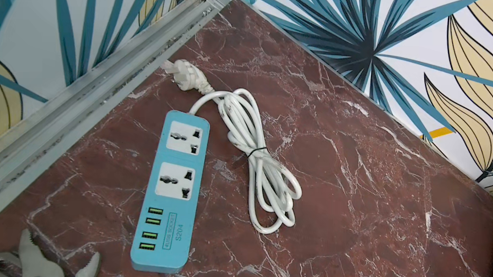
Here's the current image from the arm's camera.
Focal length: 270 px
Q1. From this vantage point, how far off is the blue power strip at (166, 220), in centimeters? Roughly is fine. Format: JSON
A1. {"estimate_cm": 26}

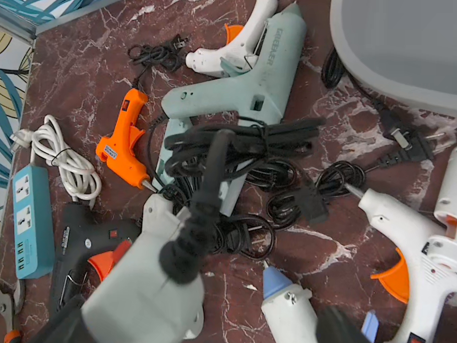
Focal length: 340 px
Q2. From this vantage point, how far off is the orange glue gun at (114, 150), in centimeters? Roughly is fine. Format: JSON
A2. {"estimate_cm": 47}

